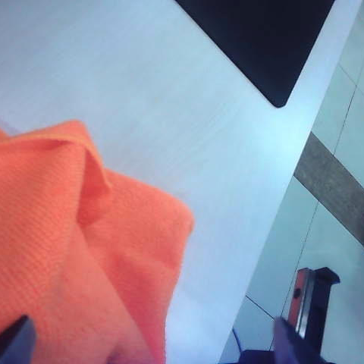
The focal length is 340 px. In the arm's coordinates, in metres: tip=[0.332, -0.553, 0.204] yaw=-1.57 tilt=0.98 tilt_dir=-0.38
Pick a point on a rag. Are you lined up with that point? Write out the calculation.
Rag: at (35, 227)
Spot straight below the gripper: (49, 318)
Gap right in the image ≈ -0.030 m
Gap up in the image ≈ 0.031 m
Image right, in the arm's axes = (cos(yaw), sin(yaw)) = (cos(-1.57), sin(-1.57)) = (0.001, -1.000)
Image up, in the arm's axes = (-sin(yaw), cos(yaw)) = (1.000, 0.001)
Move = gap right · image right + gap up · image up = -0.030 · (0.001, -1.000) + 0.031 · (1.000, 0.001) = (0.031, 0.030) m
New position = tip + move = (0.332, -0.553) + (0.031, 0.030) = (0.363, -0.523) m
Distance to move = √(0.031² + 0.030²) = 0.043 m
Lined up (within 0.02 m)? 0.043 ≥ 0.02, so no
